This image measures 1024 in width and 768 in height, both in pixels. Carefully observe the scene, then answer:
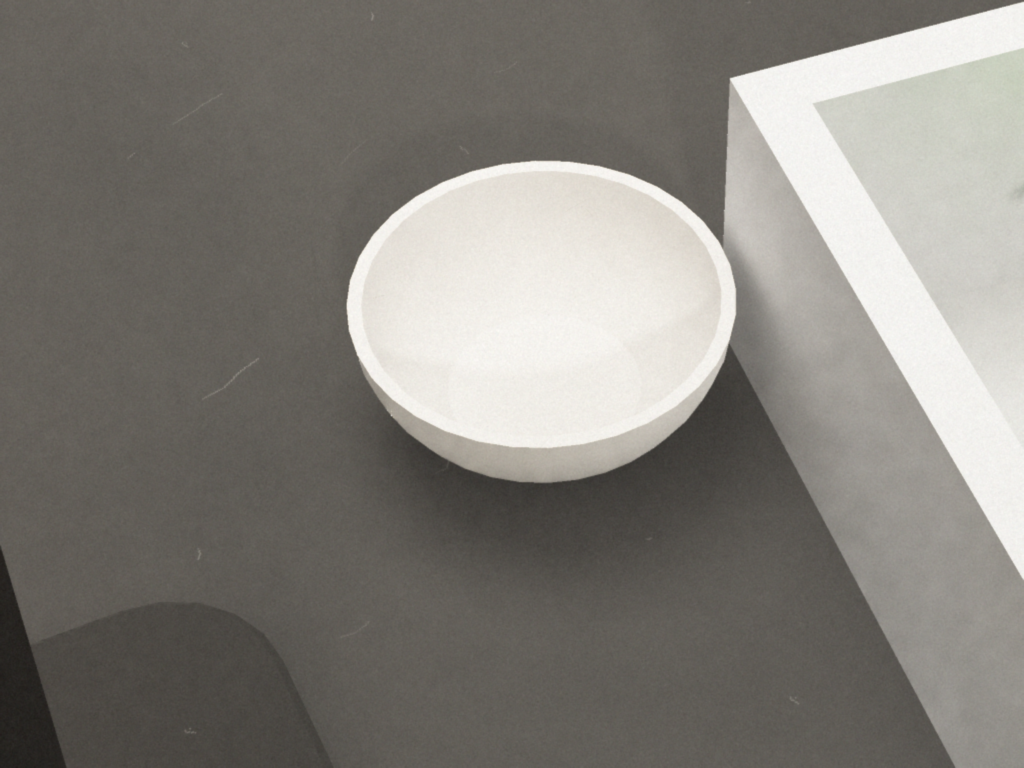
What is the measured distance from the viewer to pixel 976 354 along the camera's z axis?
579 millimetres

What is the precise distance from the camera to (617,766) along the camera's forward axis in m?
0.516

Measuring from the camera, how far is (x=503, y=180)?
22.82 inches

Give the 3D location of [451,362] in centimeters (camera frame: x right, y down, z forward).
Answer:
(-1.3, -0.5, 58.1)

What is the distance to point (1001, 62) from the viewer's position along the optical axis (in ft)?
1.768

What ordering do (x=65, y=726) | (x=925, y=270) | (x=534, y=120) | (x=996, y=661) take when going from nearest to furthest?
(x=996, y=661)
(x=65, y=726)
(x=925, y=270)
(x=534, y=120)

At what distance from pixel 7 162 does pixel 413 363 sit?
12.6 cm

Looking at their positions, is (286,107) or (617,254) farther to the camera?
(286,107)

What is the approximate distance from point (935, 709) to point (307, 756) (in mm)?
123

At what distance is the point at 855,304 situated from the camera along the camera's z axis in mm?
497

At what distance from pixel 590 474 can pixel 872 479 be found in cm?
6.2

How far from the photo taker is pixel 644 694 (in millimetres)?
527

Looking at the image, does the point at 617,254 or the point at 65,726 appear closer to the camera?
the point at 65,726

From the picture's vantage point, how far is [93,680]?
1.712 ft

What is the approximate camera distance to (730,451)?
0.568 meters

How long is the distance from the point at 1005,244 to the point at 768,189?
0.079m

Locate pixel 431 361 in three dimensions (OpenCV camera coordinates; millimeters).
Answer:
(-18, -5, 578)
